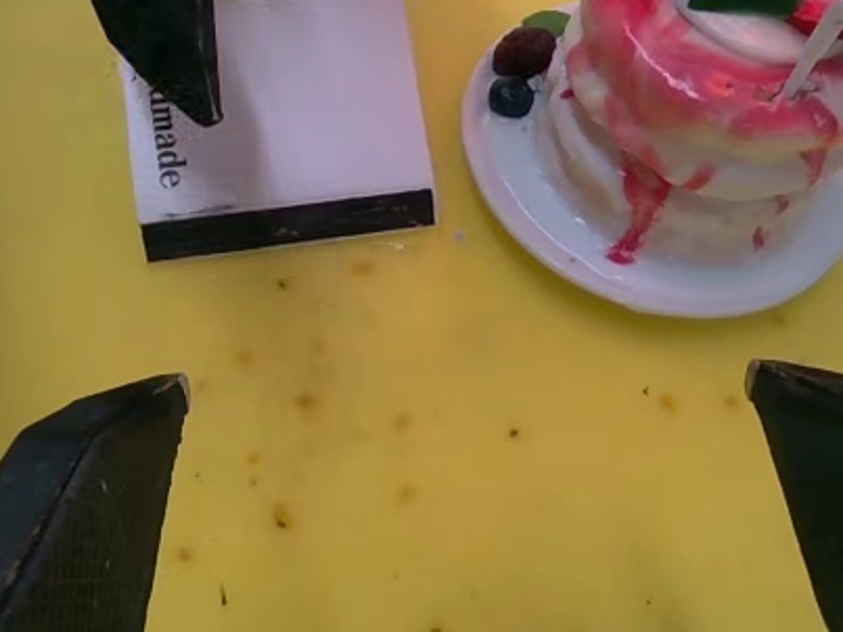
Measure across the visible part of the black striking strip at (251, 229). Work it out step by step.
Actual size ≈ 8.2 cm
Endpoints: (146, 243), (434, 205)
Size in pixels = √((434 - 146)² + (243 - 205)²) = 290 px
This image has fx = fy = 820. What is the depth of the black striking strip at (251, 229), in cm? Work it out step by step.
Depth = focal length × actual size / size in pixels = 820 × 8.2 / 290 = 23.2 cm
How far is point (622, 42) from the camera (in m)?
0.20
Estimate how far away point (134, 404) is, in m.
0.09
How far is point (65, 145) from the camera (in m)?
0.24
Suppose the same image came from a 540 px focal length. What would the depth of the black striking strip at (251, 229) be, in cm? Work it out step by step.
Depth = focal length × actual size / size in pixels = 540 × 8.2 / 290 = 15.3 cm
